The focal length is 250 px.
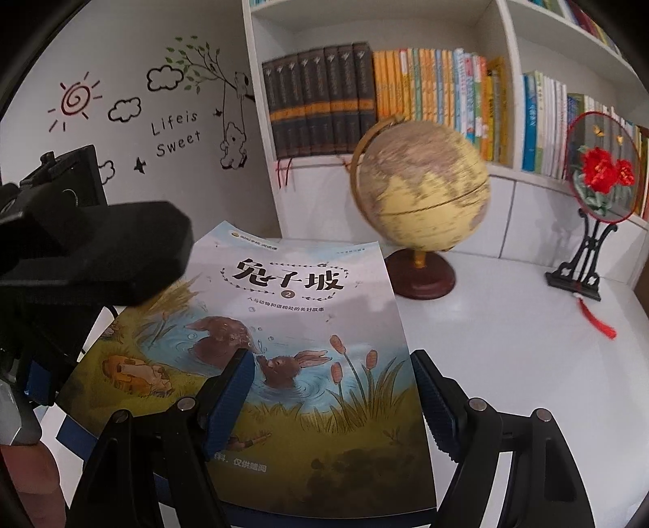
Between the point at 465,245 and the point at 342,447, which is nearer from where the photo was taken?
the point at 342,447

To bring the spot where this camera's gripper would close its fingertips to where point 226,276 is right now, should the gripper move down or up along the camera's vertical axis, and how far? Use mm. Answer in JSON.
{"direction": "up", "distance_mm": 46}

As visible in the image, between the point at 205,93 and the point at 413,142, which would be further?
the point at 205,93

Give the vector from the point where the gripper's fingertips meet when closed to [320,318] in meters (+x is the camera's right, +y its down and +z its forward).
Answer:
(-0.006, -0.017, 0.034)

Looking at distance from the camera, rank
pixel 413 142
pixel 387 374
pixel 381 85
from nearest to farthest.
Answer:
1. pixel 387 374
2. pixel 413 142
3. pixel 381 85

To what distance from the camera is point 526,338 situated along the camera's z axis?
0.895 ft

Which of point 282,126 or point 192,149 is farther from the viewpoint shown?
point 192,149

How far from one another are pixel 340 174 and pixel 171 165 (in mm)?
1412

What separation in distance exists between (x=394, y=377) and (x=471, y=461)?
0.225ft

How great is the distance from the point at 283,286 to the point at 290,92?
425mm

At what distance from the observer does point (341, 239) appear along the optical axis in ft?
1.78

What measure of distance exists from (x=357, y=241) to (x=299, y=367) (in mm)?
434

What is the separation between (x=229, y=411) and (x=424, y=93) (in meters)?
0.52

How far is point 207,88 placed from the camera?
1.26 metres

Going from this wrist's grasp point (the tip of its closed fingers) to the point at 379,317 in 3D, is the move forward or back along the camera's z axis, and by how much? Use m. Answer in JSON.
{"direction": "forward", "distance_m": 0.024}

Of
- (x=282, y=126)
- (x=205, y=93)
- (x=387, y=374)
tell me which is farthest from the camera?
(x=205, y=93)

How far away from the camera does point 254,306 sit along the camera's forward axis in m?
0.18

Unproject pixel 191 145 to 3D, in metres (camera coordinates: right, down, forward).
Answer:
(-0.943, -0.988, 1.332)

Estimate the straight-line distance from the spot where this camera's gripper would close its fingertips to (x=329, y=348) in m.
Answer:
0.01

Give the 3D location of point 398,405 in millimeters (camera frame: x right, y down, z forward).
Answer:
(32, 52, 100)

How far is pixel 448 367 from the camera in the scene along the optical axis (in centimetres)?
27.1

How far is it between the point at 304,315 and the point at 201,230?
5.810 feet

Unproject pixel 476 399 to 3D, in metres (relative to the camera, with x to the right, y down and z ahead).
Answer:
(0.050, 0.038, 0.068)

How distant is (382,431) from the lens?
0.302 ft

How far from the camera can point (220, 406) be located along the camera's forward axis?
7.5 centimetres

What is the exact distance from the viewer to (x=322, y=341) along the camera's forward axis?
14.5 cm

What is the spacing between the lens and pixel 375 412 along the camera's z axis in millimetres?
101
